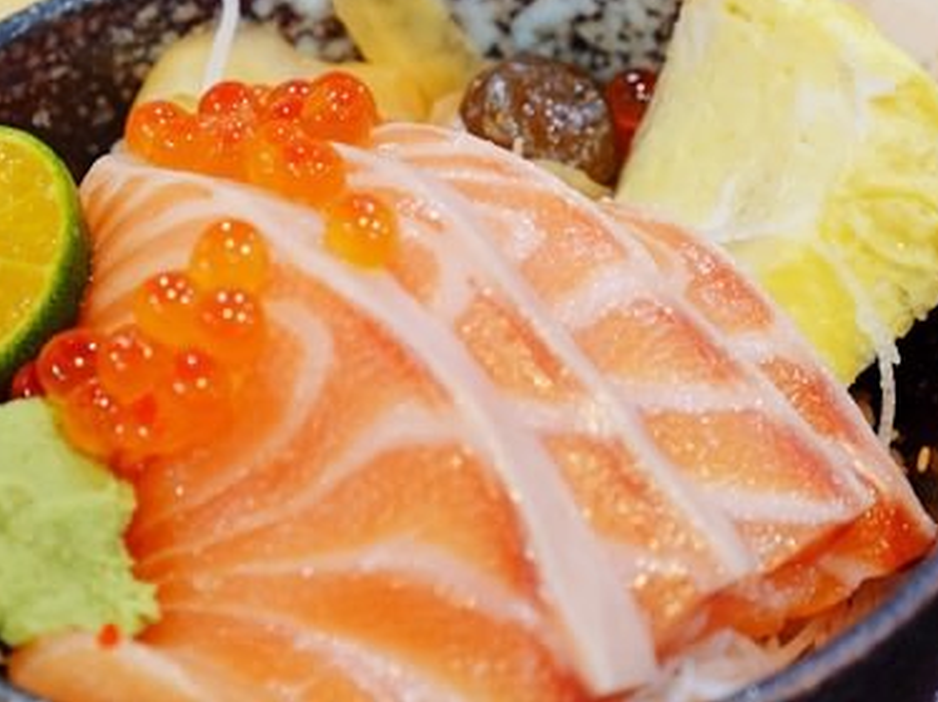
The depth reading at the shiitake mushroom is 348mm.
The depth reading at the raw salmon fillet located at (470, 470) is 287mm.
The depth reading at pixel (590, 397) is 294mm.
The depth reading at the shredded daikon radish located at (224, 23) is 357mm.
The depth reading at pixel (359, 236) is 303mm.
